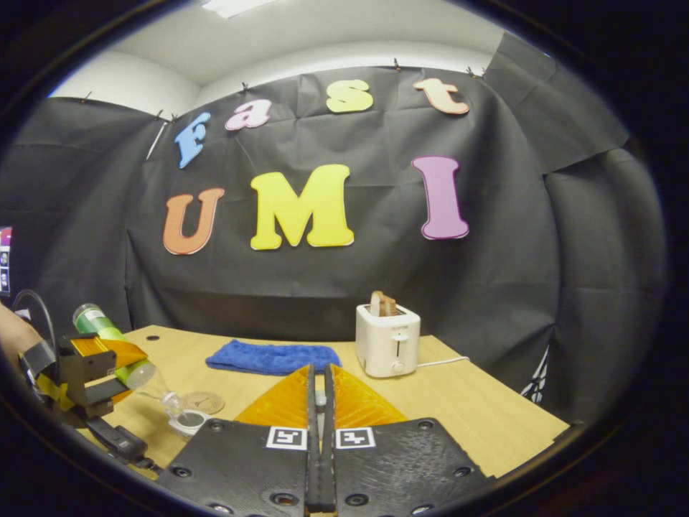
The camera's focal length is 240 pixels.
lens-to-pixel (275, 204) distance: 0.787 m
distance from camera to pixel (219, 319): 0.757 m
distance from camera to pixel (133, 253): 0.813 m
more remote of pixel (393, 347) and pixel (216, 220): Pixel (216, 220)
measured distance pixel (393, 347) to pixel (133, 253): 1.258 m
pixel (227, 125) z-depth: 0.903 m
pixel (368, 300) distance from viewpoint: 0.707 m
